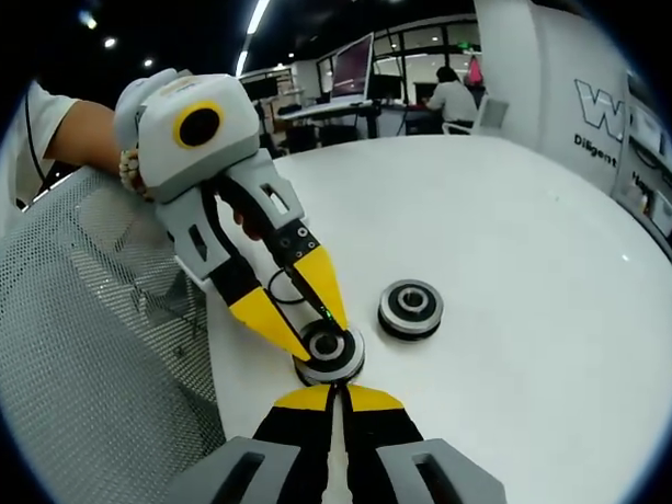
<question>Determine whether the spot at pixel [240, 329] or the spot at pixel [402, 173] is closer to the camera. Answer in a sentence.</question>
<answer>Between the spot at pixel [402, 173] and the spot at pixel [240, 329], the nearer to the camera turns out to be the spot at pixel [240, 329].</answer>
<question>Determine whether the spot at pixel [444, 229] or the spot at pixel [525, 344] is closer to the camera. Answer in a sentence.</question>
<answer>Between the spot at pixel [525, 344] and the spot at pixel [444, 229], the nearer to the camera turns out to be the spot at pixel [525, 344].</answer>
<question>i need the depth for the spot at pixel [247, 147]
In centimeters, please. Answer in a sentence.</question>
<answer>The distance from the camera to the spot at pixel [247, 147] is 12.0 centimetres.</answer>
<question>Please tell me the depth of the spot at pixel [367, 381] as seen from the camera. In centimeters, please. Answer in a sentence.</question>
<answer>The scene depth at the spot at pixel [367, 381] is 12.0 centimetres.</answer>
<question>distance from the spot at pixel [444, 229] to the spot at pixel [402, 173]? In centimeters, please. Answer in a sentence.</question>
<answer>The segment joining the spot at pixel [444, 229] and the spot at pixel [402, 173] has a length of 17.7 centimetres.</answer>
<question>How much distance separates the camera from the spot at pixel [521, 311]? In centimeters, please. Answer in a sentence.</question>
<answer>The camera sees the spot at pixel [521, 311] at a depth of 13.8 centimetres.</answer>
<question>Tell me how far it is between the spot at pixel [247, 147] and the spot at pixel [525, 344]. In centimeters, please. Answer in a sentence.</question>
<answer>Measured in 3D, the distance from the spot at pixel [247, 147] to the spot at pixel [525, 344] is 22.8 centimetres.</answer>
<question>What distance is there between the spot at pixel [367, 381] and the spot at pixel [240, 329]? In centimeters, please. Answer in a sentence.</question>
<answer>The distance separating the spot at pixel [367, 381] and the spot at pixel [240, 329] is roughly 10.0 centimetres.</answer>
